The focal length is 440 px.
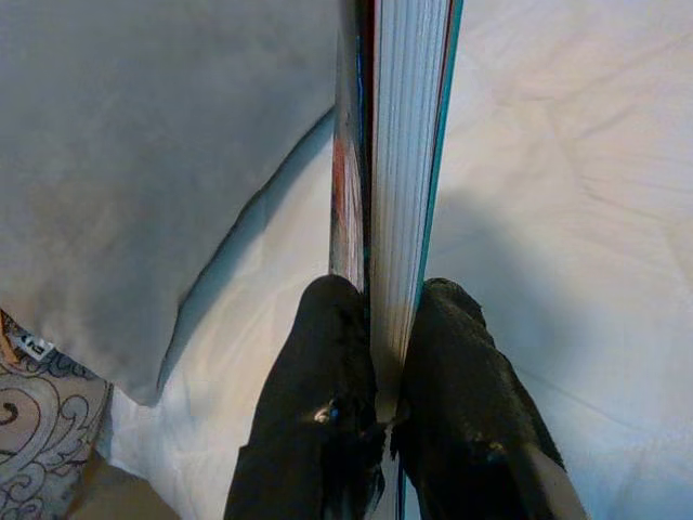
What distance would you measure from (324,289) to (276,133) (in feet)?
0.93

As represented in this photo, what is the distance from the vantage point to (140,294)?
0.30 meters

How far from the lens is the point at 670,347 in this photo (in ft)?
0.61

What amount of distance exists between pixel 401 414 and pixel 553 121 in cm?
27.2

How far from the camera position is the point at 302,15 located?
0.34 m

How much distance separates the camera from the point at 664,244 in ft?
0.69

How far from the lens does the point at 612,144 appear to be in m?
0.26

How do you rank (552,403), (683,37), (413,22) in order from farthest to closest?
(683,37) > (552,403) > (413,22)

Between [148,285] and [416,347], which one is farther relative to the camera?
[148,285]

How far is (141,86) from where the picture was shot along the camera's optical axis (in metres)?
0.29

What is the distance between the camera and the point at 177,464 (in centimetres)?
30.6

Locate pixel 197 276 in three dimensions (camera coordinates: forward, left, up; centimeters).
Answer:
(35.7, 11.8, -1.6)

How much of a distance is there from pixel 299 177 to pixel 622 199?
0.784 ft

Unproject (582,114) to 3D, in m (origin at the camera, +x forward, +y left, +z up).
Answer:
(0.279, -0.153, 0.091)

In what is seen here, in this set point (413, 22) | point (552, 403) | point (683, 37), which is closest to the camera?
point (413, 22)

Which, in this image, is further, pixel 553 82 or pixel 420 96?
pixel 553 82

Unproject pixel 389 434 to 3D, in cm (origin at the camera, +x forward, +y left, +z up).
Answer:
(7.8, -0.8, -3.2)

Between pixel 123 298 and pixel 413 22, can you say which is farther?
pixel 123 298

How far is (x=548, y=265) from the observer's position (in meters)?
0.23

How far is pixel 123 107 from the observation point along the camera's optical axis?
0.935 ft

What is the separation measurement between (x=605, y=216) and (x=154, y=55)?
0.29 meters

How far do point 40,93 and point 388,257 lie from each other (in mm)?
303

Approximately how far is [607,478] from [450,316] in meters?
0.16
